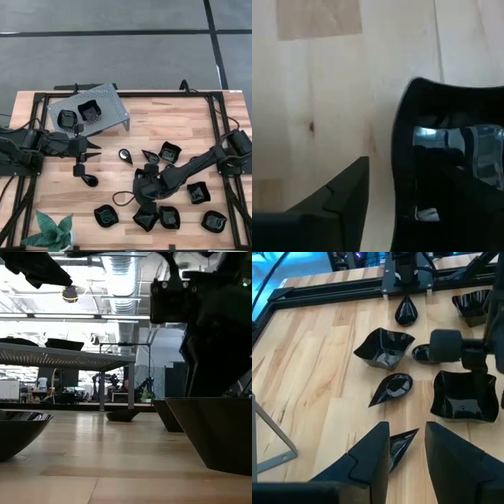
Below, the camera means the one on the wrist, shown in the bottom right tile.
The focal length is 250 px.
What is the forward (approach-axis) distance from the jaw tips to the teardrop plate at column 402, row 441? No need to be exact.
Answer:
192 mm.
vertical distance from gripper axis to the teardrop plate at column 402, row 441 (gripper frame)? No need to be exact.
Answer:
Down by 120 mm.
